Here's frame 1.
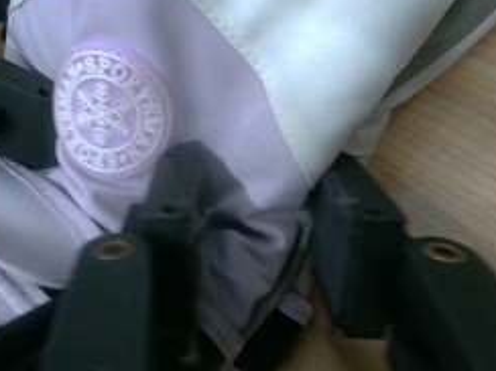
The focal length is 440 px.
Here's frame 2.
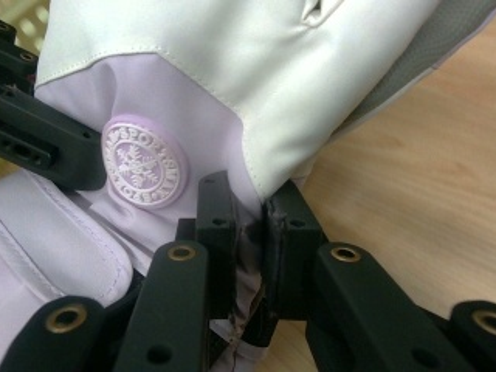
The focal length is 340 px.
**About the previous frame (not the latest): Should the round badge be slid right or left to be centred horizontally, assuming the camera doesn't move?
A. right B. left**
A. right

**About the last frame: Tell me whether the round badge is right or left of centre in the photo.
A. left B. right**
A. left

